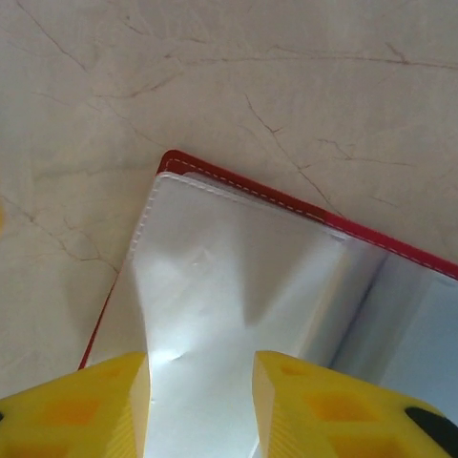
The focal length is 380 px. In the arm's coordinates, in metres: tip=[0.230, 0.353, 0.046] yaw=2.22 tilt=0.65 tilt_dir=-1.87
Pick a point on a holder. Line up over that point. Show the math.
Holder: at (427, 324)
Where the gripper would land: (237, 344)
Error right in the picture ≈ 0.053 m
Error up in the picture ≈ 0.009 m
Picture right, in the arm's axes = (cos(yaw), sin(yaw)) = (cos(2.22), sin(2.22)) = (-0.605, 0.797)
Picture up, in the arm's axes = (-sin(yaw), cos(yaw)) = (-0.797, -0.605)
Move = error right × picture right + error up × picture up = 0.053 × (-0.605, 0.797) + 0.009 × (-0.797, -0.605) = (-0.039, 0.037) m
Goal = tip + move = (0.230, 0.353) + (-0.039, 0.037) = (0.191, 0.390) m
Length of the move = √((-0.039)² + 0.037²) = 0.054 m
Already lined up (within 0.02 m)? 0.054 ≥ 0.02, so no
